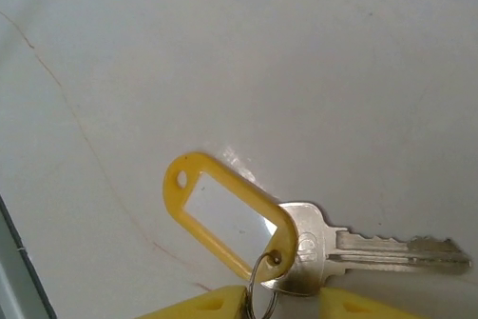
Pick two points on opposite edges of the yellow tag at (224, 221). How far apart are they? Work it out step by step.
Actual span ≈ 2.4 cm
Edge pixels: (204, 245), (256, 187)
Span in pixels = √((256 - 204)² + (245 - 187)²) = 78 px
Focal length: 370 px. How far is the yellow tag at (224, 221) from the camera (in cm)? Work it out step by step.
Distance from the camera = focal length × actual span / span in pixels = 370 × 2.4 / 78 = 11.4 cm
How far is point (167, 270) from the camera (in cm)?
11.7
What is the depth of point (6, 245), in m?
0.15
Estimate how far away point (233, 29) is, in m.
0.11
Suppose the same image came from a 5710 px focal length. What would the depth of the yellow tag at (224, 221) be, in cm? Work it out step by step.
Distance from the camera = focal length × actual span / span in pixels = 5710 × 2.4 / 78 = 175.7 cm
